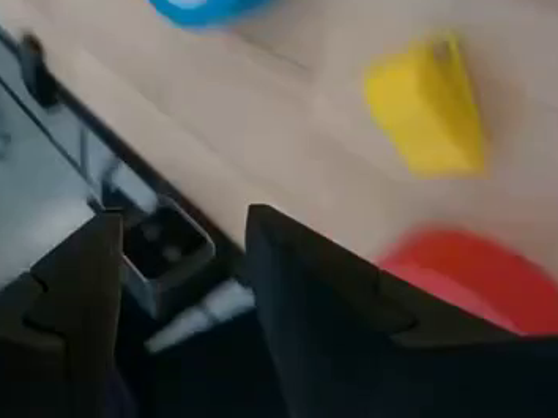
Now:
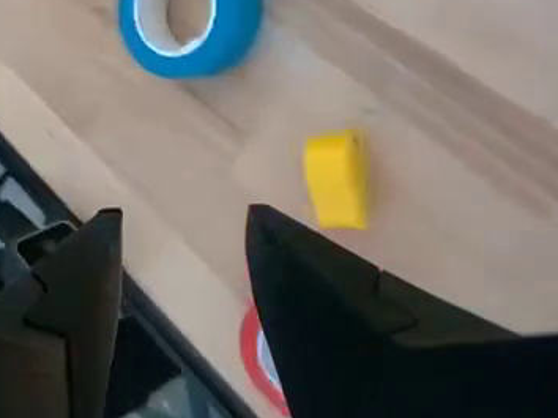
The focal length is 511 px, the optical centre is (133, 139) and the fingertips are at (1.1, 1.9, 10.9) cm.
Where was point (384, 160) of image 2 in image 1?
[485, 65]
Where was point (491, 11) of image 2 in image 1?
out of view
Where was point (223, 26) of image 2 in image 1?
out of view
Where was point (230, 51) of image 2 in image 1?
out of view
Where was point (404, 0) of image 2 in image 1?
out of view
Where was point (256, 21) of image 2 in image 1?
out of view
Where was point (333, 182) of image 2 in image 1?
[410, 117]
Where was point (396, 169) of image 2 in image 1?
[505, 73]
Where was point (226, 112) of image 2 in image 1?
[285, 50]
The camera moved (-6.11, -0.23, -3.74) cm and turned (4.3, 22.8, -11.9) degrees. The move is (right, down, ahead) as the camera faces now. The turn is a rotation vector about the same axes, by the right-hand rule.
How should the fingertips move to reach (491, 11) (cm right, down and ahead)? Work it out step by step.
Match in image 1: out of view, so can't triangulate
Depth ≈ 17.3 cm
Right of the camera ≈ 12.3 cm
Down from the camera ≈ -4.4 cm
Offset = (right, down, depth) - fingertips = (12.3, -4.4, 17.3) - (1.1, 1.9, 10.9) = (11.2, -6.3, 6.4) cm
Is that point where the fingertips would close? no
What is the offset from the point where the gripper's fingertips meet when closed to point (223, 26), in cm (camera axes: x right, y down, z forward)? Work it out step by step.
Match in image 1: out of view, so can't triangulate
Depth ≈ 20.8 cm
Right of the camera = (x - centre x) · depth / focal length = (223 - 133) · 20.8 / 511 = 3.7 cm
Down from the camera = (y - centre y) · depth / focal length = (26 - 139) · 20.8 / 511 = -4.6 cm
Offset = (right, down, depth) - fingertips = (3.7, -4.6, 20.8) - (1.1, 1.9, 10.9) = (2.6, -6.5, 9.9) cm
Is that point where the fingertips would close? no
